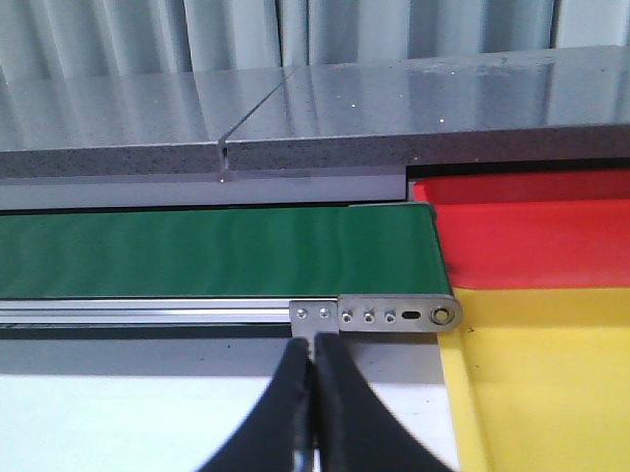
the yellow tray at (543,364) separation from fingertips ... 30.2 cm
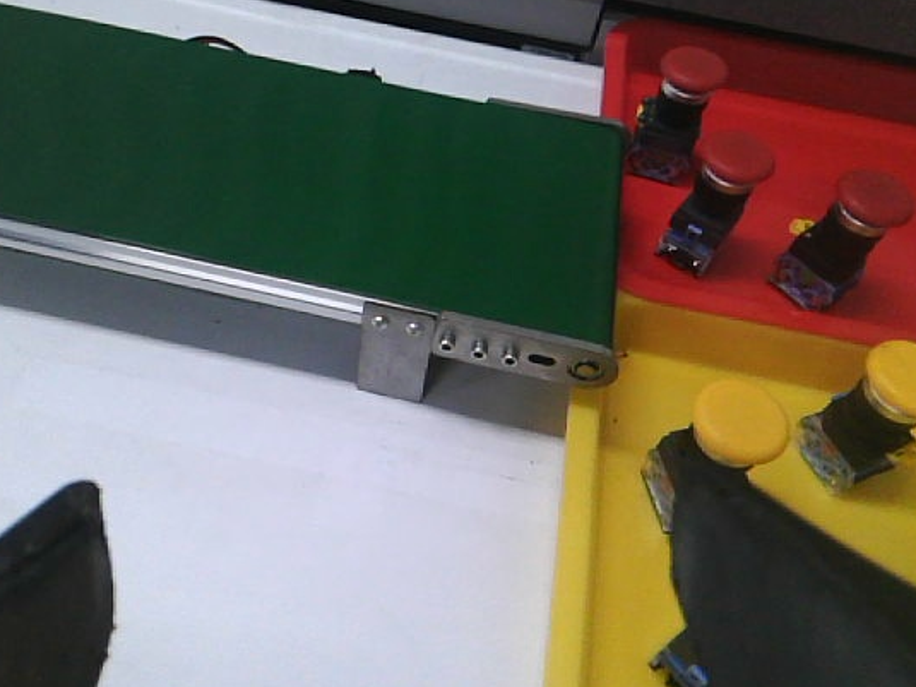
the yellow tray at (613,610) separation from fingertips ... 28.0 cm
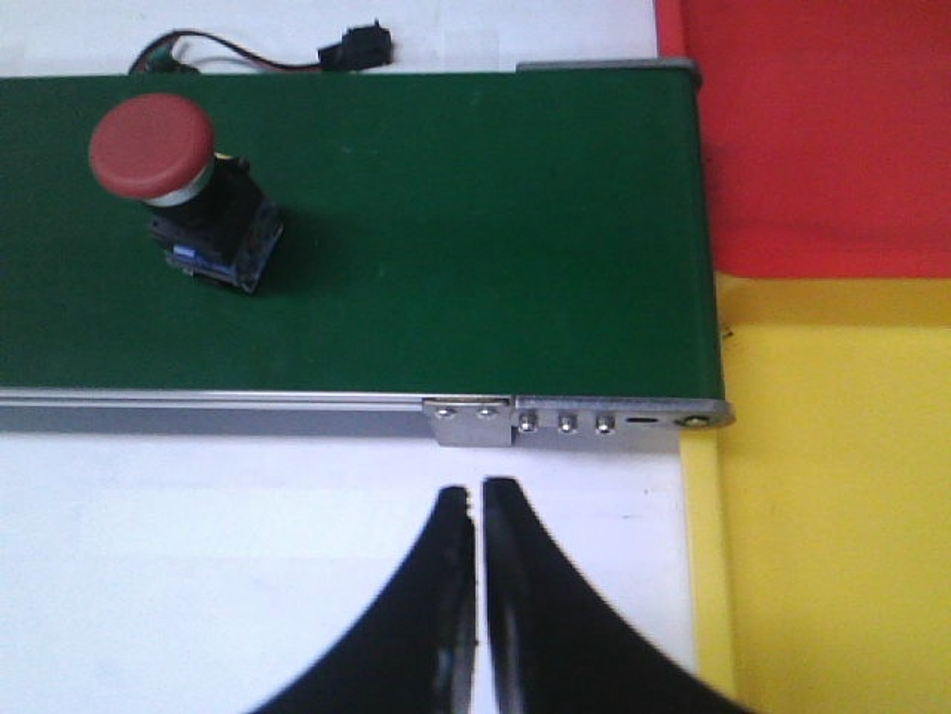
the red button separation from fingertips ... 16.9 cm
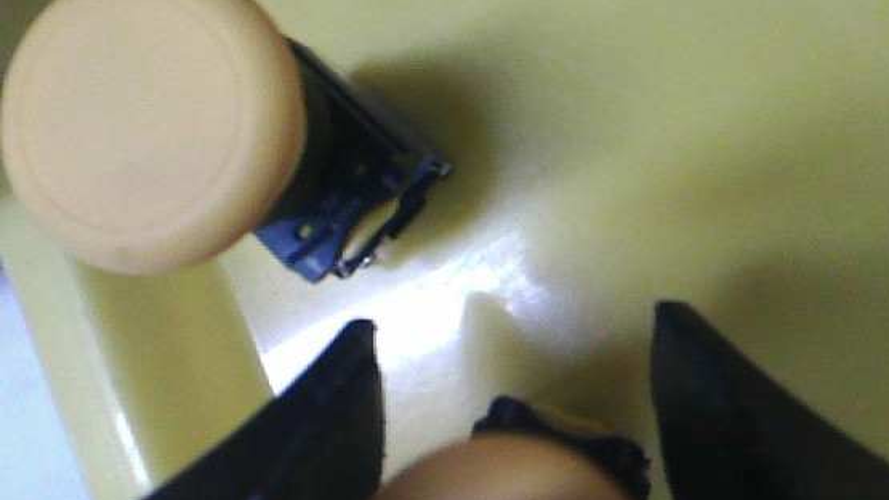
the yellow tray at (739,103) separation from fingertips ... 7.6 cm
